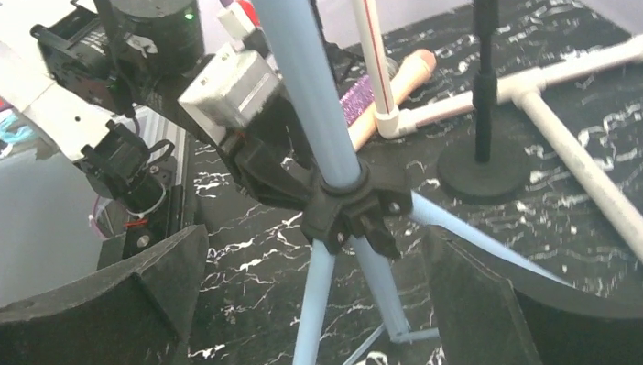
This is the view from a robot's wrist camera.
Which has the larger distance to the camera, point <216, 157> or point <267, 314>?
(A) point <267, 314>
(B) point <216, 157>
(B) point <216, 157>
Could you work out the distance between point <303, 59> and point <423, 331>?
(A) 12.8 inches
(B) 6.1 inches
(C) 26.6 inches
(A) 12.8 inches
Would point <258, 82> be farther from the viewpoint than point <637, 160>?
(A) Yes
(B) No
(B) No
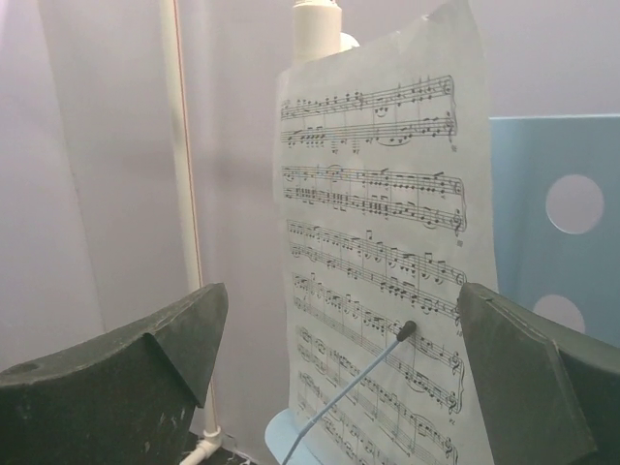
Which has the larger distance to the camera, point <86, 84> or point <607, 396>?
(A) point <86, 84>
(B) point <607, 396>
(A) point <86, 84>
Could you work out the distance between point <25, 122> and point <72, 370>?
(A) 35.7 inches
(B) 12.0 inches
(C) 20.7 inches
(A) 35.7 inches
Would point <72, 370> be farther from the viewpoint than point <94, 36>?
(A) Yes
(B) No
(B) No
